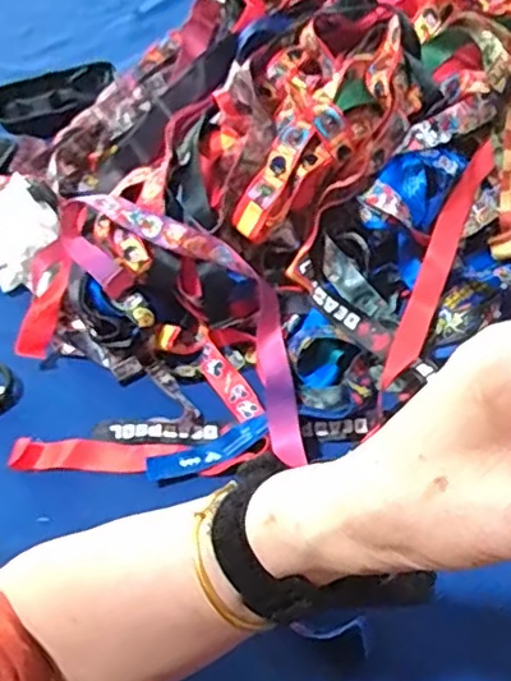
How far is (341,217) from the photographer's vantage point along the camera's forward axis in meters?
0.553

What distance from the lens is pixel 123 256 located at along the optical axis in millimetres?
527

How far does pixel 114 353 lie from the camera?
0.533m

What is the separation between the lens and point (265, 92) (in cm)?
56.1

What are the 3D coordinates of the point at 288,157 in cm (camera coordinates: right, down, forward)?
(2.4, -12.1, 50.7)

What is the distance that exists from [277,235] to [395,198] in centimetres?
8.7

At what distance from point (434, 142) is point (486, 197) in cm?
5.3

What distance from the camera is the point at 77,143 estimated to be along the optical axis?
607 mm

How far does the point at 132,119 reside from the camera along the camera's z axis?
0.596m

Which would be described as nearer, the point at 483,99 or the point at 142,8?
the point at 483,99

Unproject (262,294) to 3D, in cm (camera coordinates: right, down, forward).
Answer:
(0.7, -3.1, 52.2)

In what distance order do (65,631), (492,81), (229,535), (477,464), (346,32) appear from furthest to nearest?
(346,32)
(492,81)
(65,631)
(229,535)
(477,464)

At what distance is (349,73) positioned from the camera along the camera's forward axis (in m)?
0.521

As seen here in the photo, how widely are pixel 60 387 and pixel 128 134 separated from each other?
20.3 centimetres

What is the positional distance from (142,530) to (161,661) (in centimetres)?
6.4

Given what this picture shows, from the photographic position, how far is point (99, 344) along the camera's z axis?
0.548m

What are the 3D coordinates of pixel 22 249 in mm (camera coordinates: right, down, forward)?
(-175, -66, 589)

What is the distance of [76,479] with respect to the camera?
50.2 centimetres

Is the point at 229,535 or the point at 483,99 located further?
the point at 483,99

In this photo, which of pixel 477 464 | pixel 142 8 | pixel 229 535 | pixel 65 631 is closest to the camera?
pixel 477 464

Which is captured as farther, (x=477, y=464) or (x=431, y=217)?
(x=431, y=217)

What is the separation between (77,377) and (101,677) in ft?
0.821

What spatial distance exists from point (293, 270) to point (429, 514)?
321 mm
